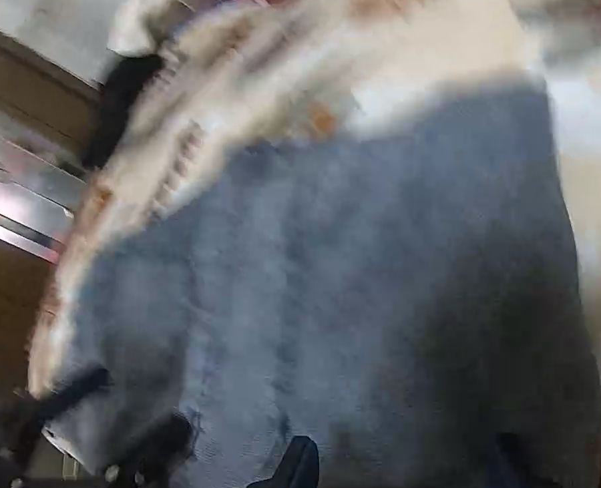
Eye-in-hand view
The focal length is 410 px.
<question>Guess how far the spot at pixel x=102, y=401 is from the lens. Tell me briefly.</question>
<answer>Measured from the camera, the spot at pixel x=102, y=401 is 10.5 in away.</answer>
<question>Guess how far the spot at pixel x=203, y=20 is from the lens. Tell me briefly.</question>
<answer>Measured from the camera, the spot at pixel x=203, y=20 is 28.2 in away.</answer>
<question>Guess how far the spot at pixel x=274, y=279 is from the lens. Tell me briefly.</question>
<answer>Measured from the camera, the spot at pixel x=274, y=279 is 8.0 in away.</answer>
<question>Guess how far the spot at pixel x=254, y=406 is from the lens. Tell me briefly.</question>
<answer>Measured from the camera, the spot at pixel x=254, y=406 is 6.9 in away.</answer>
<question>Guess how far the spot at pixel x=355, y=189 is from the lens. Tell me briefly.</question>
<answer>Measured from the camera, the spot at pixel x=355, y=189 is 7.7 in away.</answer>
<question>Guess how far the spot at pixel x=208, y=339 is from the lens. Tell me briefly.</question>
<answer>Measured from the camera, the spot at pixel x=208, y=339 is 8.7 in away.</answer>
